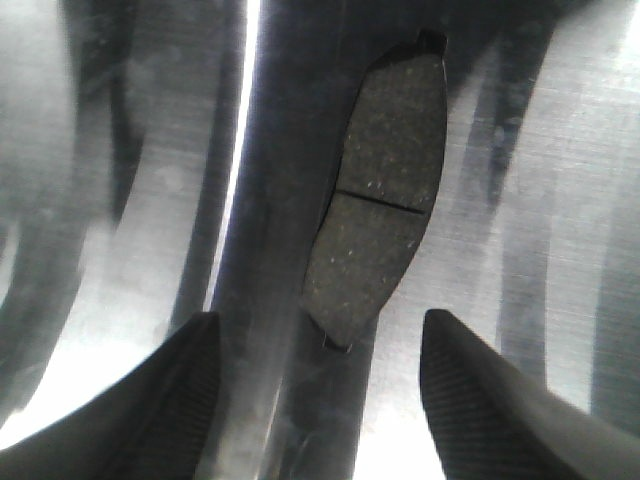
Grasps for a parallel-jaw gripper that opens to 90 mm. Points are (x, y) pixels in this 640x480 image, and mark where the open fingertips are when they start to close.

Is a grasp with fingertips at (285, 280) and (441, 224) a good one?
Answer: No

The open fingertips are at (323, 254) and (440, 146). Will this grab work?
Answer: No

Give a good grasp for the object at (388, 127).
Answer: [[303, 179], [457, 226]]

